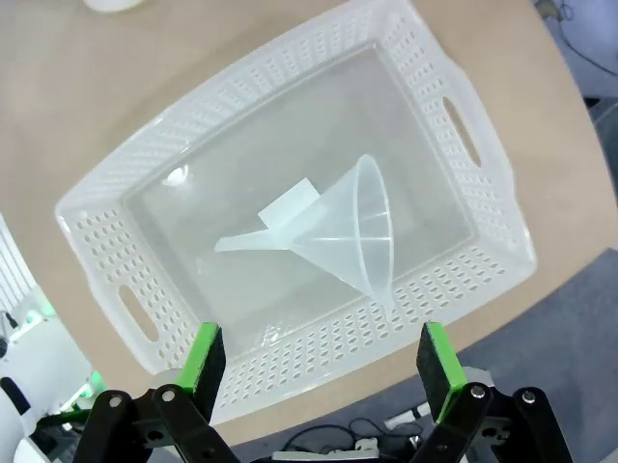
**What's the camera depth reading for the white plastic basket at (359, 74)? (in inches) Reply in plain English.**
Approximately 10.2 inches.

